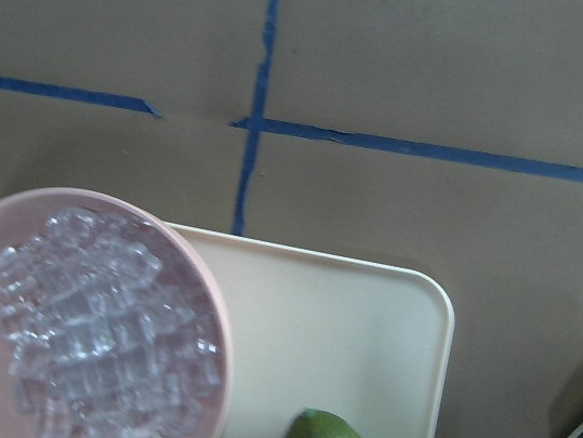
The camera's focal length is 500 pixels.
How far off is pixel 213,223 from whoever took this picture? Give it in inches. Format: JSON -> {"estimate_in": 15.1}
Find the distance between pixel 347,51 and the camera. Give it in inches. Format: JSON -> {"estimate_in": 14.4}
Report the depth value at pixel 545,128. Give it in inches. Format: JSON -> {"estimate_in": 13.9}
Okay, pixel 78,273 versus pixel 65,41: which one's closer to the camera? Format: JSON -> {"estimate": "pixel 78,273"}
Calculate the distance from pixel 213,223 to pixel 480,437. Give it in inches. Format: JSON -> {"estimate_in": 9.9}
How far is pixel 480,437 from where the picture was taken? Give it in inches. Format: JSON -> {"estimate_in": 14.5}
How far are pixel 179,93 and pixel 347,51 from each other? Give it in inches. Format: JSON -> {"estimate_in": 5.2}
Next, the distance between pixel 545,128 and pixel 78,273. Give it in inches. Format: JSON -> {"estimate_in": 13.3}
